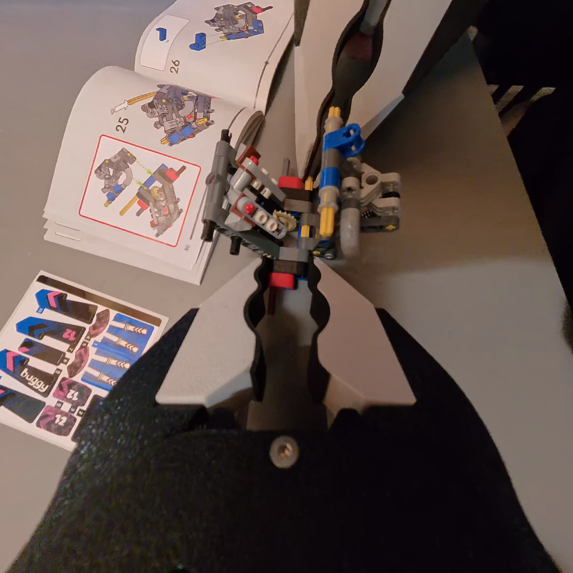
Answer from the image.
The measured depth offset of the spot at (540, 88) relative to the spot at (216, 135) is 83mm.
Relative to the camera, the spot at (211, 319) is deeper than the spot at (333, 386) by 21mm.
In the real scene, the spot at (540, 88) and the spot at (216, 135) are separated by 317mm, point to point.
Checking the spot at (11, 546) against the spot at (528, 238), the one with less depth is the spot at (11, 546).
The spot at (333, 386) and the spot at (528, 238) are 192mm apart.
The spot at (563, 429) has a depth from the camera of 137mm.
